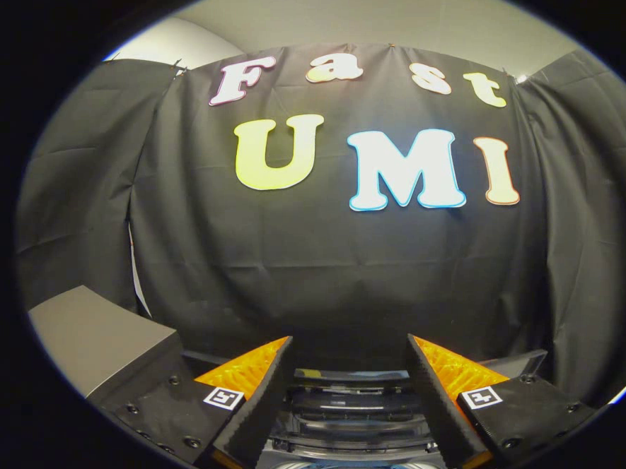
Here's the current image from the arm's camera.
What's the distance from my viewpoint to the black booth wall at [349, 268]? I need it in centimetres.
67.6 cm
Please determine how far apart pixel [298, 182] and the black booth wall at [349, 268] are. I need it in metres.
0.348 m
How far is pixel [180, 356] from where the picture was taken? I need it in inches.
8.5 in
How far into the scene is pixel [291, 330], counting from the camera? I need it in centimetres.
72.3 cm
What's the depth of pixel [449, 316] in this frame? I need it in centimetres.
61.7 cm
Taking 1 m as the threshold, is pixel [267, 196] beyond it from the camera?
No
